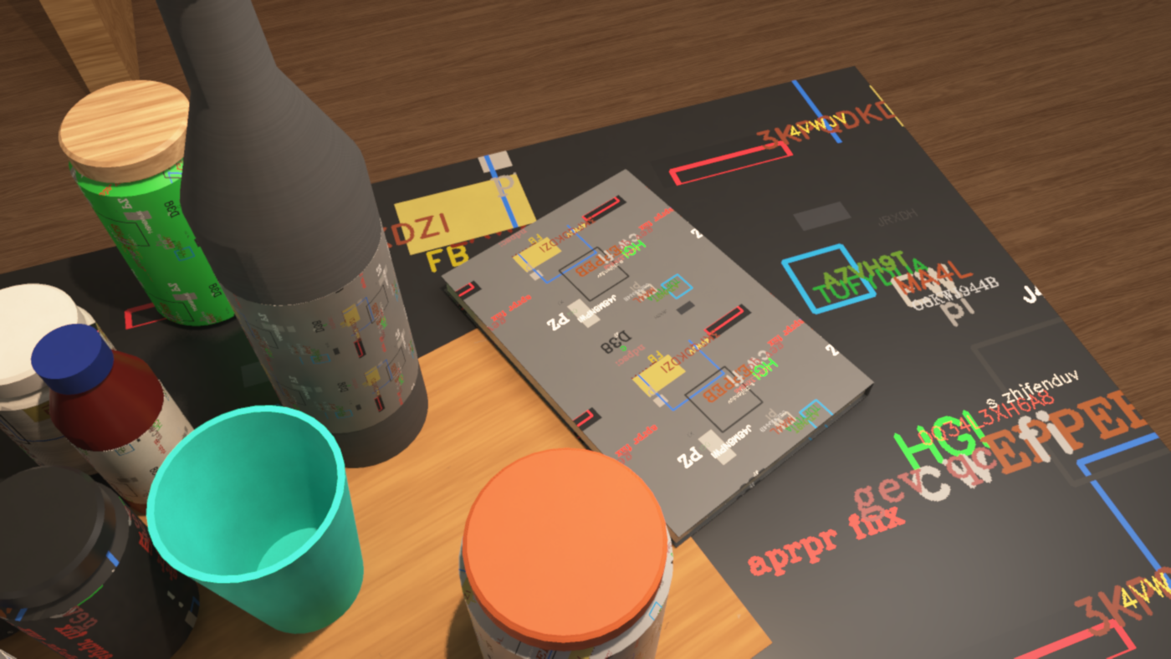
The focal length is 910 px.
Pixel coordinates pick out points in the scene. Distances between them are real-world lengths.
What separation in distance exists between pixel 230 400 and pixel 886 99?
1527 millimetres

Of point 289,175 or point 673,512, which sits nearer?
point 289,175

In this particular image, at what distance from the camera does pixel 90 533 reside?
0.366 meters

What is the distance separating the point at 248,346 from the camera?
55.8 centimetres

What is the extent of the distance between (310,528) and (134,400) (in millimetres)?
113

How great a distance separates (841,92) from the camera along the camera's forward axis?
69.5 centimetres

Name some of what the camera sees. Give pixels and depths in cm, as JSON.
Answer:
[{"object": "cup", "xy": [261, 516], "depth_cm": 46.1}, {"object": "jar", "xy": [566, 560], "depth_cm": 35.8}]

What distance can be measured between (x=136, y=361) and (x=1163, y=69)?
199.3 cm

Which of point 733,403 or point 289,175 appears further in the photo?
point 733,403

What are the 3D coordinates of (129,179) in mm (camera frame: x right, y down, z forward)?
(-231, -76, 464)

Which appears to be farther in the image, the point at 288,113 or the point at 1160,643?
the point at 1160,643

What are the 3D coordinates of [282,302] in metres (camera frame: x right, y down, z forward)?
(-0.128, -0.011, 0.386)

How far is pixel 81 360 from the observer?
0.404 meters

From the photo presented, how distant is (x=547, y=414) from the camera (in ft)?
1.736

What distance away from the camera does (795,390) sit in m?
0.521

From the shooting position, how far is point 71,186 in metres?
1.620

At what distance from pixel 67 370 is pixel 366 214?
15.1 centimetres

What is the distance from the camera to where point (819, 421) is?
1.671ft
